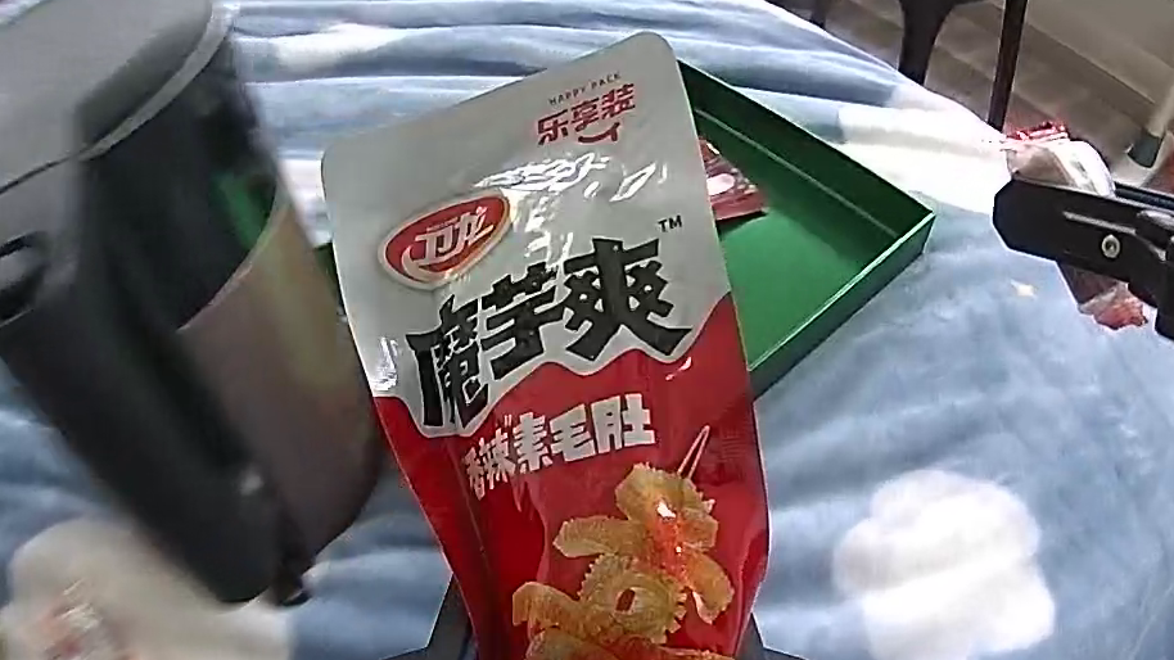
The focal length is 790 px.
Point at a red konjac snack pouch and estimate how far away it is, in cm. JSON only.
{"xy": [572, 475], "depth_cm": 9.9}
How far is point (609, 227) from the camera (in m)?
0.109
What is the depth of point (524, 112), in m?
0.120
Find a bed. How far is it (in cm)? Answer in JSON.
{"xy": [970, 424], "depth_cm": 37.0}
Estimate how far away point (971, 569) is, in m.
0.327
